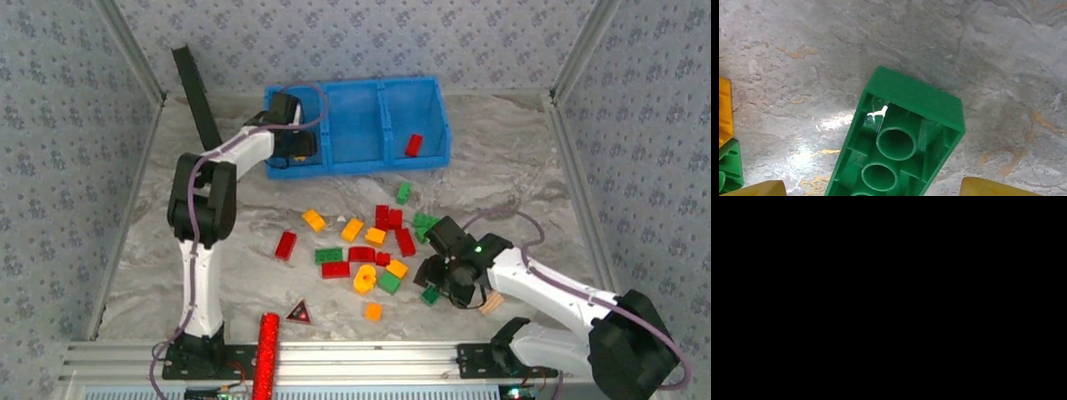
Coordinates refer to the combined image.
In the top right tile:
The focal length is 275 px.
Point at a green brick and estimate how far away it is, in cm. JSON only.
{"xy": [891, 165], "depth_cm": 9.2}
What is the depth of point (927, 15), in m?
0.089
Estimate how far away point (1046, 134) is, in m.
0.097
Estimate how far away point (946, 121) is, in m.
0.078
